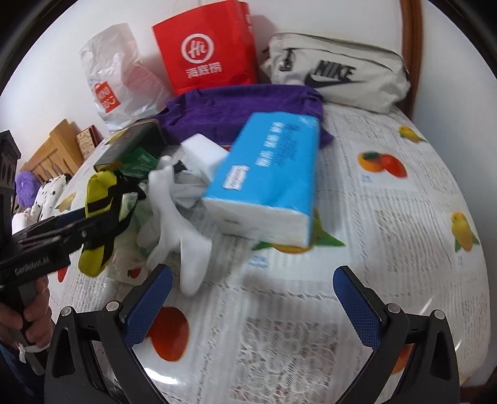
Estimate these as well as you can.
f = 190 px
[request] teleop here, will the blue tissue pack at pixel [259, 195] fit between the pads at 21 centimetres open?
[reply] Yes.
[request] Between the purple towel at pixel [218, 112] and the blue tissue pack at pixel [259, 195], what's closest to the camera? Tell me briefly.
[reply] The blue tissue pack sits closer.
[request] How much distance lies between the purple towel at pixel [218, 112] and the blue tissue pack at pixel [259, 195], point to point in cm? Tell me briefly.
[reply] Looks like 31.3 centimetres.
